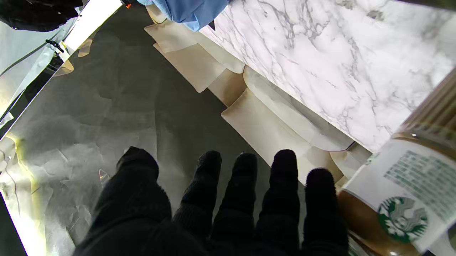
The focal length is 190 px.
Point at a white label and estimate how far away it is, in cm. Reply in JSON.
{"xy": [404, 180], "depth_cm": 8.8}
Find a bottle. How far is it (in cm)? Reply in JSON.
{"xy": [398, 194], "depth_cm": 8.7}
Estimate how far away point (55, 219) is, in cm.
77.0
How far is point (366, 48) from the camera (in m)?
0.188
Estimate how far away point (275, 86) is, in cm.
67.0
